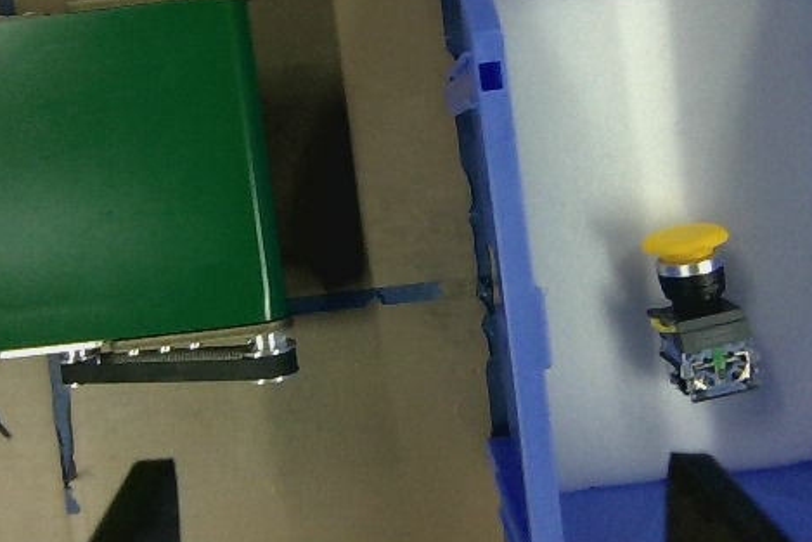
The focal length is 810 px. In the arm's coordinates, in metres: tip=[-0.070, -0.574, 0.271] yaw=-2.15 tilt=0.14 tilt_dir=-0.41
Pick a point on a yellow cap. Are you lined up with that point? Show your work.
Yellow cap: at (679, 245)
Spot straight below the gripper: (395, 306)
Offset right in the image ~ 0.131 m
Offset up in the image ~ 0.034 m
Image right, in the arm's axes = (cos(yaw), sin(yaw)) = (cos(-2.15), sin(-2.15)) = (-0.547, -0.837)
Image up, in the arm's axes = (-sin(yaw), cos(yaw)) = (0.837, -0.547)
Move = offset right * image right + offset up * image up = 0.131 * (-0.547, -0.837) + 0.034 * (0.837, -0.547) = (-0.043, -0.128) m
Target = tip + move = (-0.070, -0.574) + (-0.043, -0.128) = (-0.113, -0.702) m
Length of the move = sqrt((-0.043)**2 + (-0.128)**2) = 0.135 m
Lined up (within 0.02 m)? 0.135 >= 0.02, so no
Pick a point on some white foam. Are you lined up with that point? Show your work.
White foam: at (672, 85)
Spot straight below the gripper: (395, 306)
Offset right in the image ~ 0.137 m
Offset up in the image ~ 0.111 m
Image right, in the arm's axes = (cos(yaw), sin(yaw)) = (cos(-2.15), sin(-2.15)) = (-0.547, -0.837)
Image up, in the arm's axes = (-sin(yaw), cos(yaw)) = (0.837, -0.547)
Move = offset right * image right + offset up * image up = 0.137 * (-0.547, -0.837) + 0.111 * (0.837, -0.547) = (0.018, -0.175) m
Target = tip + move = (-0.070, -0.574) + (0.018, -0.175) = (-0.052, -0.749) m
Length of the move = sqrt(0.018**2 + (-0.175)**2) = 0.176 m
Lined up (within 0.02 m)? 0.176 >= 0.02, so no
